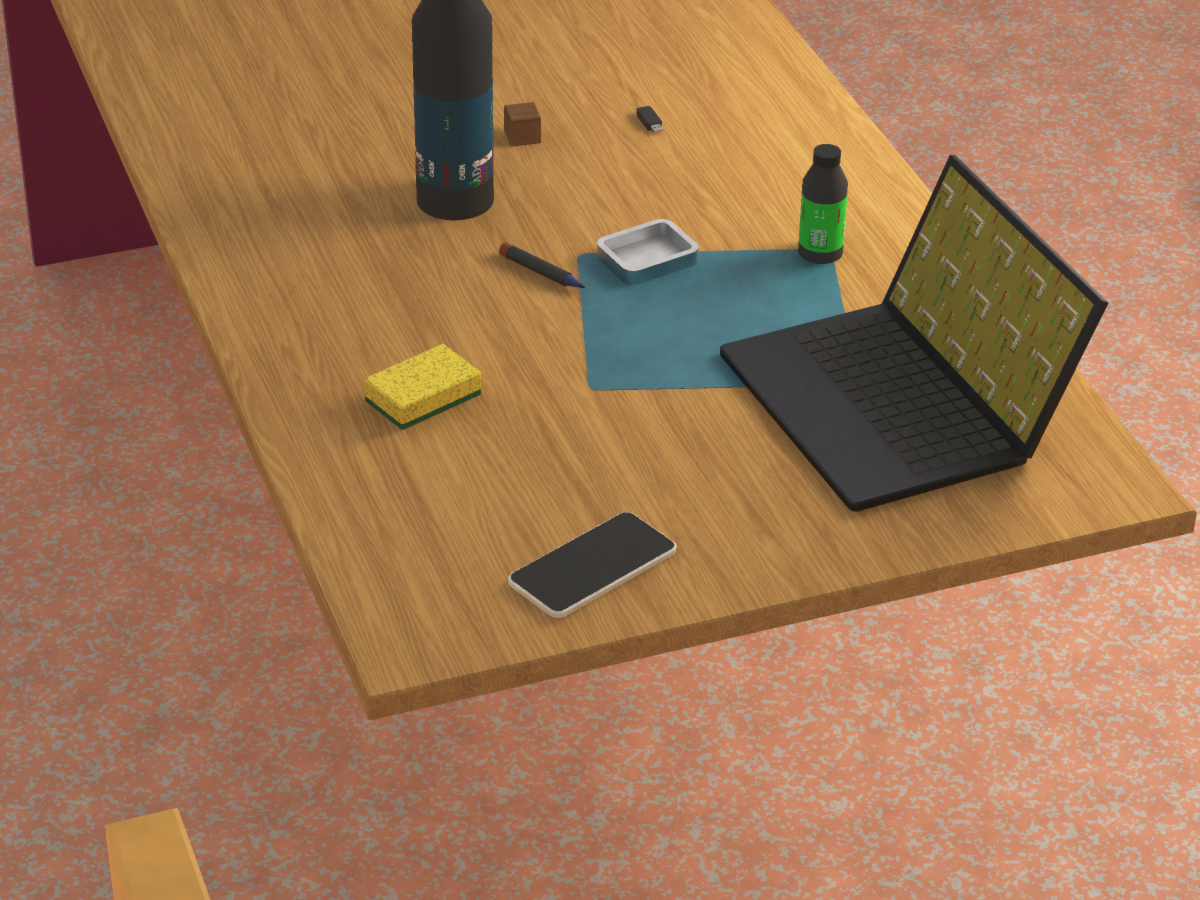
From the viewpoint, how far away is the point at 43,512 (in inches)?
159.05

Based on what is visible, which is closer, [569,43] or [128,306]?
[569,43]

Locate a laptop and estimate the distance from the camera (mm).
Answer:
(932,356), 3188 mm

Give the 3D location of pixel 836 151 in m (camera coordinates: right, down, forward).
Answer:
(0.257, -0.324, 3.288)

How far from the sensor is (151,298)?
4.447 metres

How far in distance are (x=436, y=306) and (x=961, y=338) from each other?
1.864 feet

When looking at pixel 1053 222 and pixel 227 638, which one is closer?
pixel 227 638

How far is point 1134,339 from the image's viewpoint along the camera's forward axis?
173.08 inches

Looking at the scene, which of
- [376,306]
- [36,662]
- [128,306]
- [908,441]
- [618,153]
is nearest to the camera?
[908,441]

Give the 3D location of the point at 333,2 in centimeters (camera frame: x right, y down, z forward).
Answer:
(-33.6, -56.3, 380.8)

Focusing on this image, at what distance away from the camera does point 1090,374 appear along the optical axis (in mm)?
4325

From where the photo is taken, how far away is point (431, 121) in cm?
333.9

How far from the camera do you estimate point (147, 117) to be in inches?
140.92

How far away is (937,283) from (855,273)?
0.164 metres

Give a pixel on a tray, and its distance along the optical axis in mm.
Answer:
(647, 251), 3357 mm

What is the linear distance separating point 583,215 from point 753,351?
33.4cm

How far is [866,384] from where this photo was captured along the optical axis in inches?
123.78

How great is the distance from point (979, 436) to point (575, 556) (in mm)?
453

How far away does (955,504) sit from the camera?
3007mm
